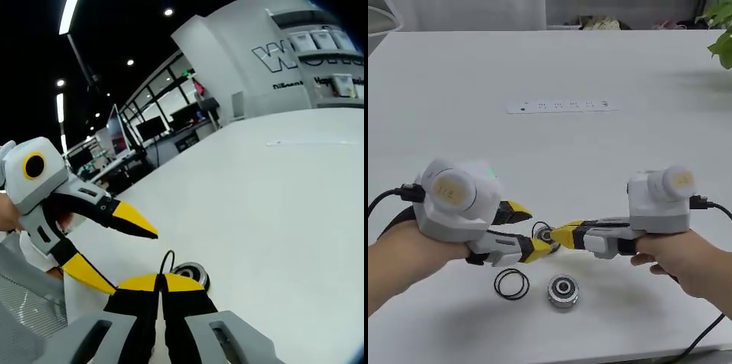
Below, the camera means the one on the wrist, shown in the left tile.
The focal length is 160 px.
Pixel 286,192 is less than 20in from camera, true?
Yep
Between pixel 47,242 and pixel 147,251, how far is it? [inches] Just the number.
5.8
Where along the depth axis is pixel 184,80, counting from the camera? [inches] Just the number.
116.8
